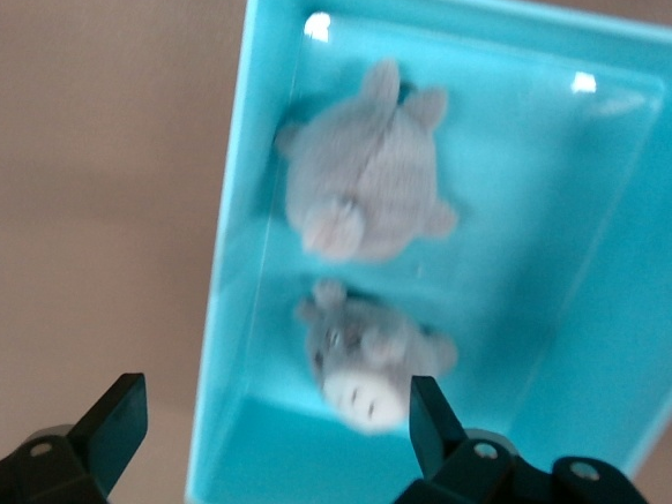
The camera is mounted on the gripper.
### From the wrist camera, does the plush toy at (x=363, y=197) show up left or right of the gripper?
right

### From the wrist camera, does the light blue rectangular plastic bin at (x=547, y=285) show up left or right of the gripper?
right

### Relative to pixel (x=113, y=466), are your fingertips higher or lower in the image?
higher

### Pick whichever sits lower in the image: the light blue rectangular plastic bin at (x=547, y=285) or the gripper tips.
the gripper tips

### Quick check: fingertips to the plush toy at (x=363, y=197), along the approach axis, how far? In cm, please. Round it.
about 7 cm

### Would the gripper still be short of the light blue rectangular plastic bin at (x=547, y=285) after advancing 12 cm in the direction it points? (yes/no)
yes

